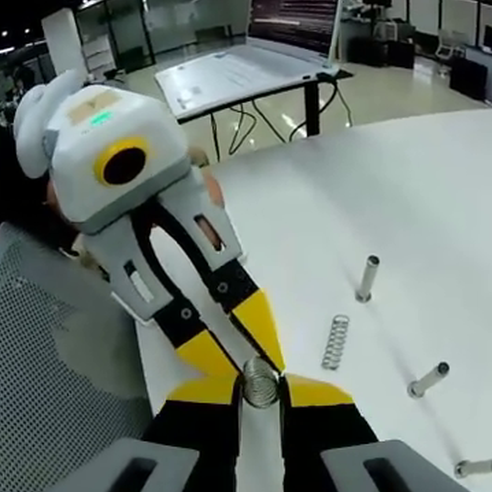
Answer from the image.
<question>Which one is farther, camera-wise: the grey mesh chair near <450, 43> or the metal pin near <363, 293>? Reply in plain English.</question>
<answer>When the grey mesh chair near <450, 43> and the metal pin near <363, 293> are compared by camera distance, the farther is the grey mesh chair.</answer>
